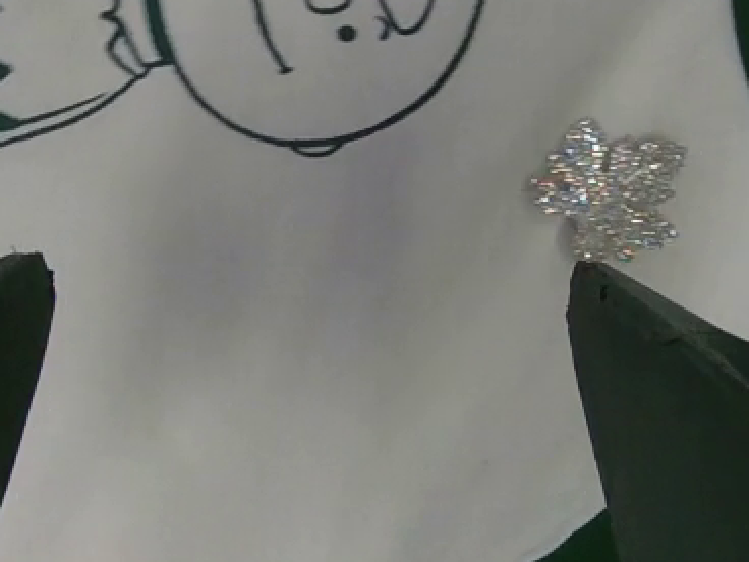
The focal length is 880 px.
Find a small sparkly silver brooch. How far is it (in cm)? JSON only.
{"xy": [603, 186], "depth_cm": 24.0}
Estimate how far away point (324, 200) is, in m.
0.24
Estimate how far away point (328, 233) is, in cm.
24.1
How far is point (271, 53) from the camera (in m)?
0.24
